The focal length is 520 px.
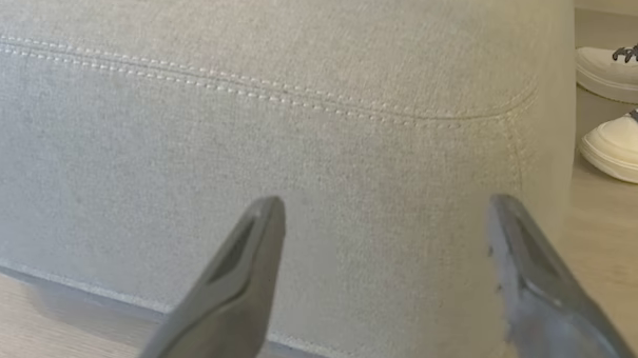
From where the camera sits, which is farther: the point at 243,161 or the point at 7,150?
the point at 7,150

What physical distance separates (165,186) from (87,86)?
8.0cm

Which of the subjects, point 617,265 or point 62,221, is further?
point 617,265

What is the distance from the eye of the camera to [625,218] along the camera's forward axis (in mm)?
680

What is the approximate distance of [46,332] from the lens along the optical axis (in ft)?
1.966

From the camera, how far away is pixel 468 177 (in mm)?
293

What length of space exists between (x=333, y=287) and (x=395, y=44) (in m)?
0.168

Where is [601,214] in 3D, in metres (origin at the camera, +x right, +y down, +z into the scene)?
(0.400, 0.052, 0.690)

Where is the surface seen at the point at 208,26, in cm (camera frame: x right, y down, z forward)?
(-7.0, -9.7, 33.8)

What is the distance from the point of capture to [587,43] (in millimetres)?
1063

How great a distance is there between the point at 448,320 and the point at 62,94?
0.296 m

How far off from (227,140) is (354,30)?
0.104 metres

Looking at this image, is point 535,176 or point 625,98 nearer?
point 535,176

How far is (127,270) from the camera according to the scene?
0.443 m

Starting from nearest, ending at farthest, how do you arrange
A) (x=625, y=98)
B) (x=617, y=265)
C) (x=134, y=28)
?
(x=134, y=28)
(x=617, y=265)
(x=625, y=98)

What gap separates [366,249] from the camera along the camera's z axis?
327 millimetres

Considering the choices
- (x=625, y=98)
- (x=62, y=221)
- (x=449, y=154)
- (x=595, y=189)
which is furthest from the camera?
(x=625, y=98)

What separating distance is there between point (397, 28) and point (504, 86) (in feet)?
0.254

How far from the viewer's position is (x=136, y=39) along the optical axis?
34.3 centimetres

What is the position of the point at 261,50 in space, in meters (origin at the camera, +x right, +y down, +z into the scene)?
(-0.035, -0.079, 0.322)

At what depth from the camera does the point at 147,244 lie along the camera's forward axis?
0.407 m

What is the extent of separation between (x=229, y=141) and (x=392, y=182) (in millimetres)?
102

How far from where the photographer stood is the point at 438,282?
0.329m
